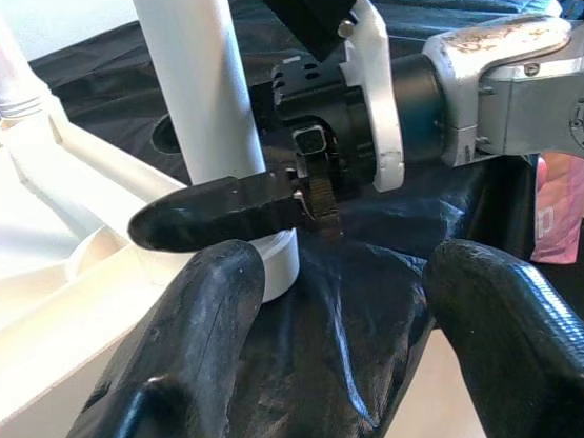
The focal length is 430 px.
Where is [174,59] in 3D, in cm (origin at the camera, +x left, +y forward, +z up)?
(5.0, 18.4, 6.8)

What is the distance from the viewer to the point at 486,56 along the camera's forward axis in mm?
172

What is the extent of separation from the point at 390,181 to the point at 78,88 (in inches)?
20.28

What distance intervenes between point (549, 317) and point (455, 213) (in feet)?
0.73

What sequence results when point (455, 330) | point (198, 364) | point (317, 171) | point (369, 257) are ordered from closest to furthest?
point (198, 364) → point (455, 330) → point (317, 171) → point (369, 257)

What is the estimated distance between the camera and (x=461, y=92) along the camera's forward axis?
17.5cm

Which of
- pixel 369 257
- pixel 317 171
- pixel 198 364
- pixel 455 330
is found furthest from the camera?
pixel 369 257

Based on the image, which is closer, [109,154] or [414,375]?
[414,375]

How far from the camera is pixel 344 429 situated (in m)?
0.18

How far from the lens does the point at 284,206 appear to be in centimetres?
17.8

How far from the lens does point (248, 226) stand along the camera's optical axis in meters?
0.18

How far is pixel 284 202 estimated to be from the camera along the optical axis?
0.18 m

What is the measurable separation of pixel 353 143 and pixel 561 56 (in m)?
0.09

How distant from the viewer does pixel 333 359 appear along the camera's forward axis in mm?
204

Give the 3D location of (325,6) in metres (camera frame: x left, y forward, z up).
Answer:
(-0.012, 0.151, 0.074)

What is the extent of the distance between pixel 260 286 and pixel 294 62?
13.1 cm

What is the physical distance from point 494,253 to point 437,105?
11.6cm

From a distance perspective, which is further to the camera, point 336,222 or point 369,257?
point 369,257

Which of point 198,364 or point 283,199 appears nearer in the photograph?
point 198,364

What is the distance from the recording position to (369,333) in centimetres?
21.3

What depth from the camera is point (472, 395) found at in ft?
0.26

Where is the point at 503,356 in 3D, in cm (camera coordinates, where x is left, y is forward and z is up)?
(-3.4, 6.7, -2.2)

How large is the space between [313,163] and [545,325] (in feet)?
0.41
